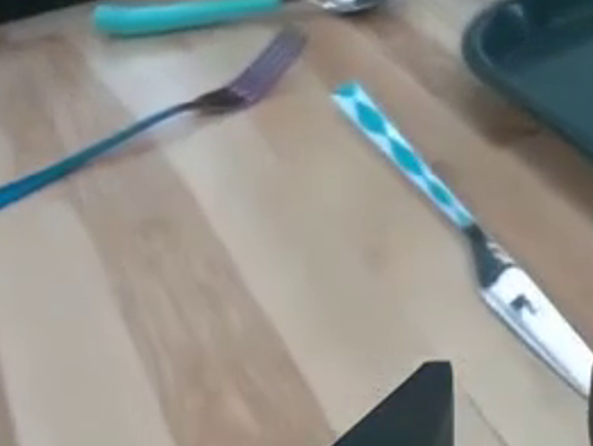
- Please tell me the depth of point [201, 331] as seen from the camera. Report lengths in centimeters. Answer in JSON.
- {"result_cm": 28.1}
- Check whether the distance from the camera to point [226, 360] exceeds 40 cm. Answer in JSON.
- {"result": false}
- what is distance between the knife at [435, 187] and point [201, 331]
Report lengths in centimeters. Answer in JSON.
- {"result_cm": 11.2}
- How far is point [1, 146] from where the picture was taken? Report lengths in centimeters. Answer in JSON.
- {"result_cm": 39.9}
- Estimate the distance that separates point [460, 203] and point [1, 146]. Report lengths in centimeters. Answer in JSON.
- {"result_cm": 23.0}
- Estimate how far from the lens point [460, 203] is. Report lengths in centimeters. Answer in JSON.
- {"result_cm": 30.9}
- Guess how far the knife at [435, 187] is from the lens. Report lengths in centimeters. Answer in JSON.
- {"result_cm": 31.2}
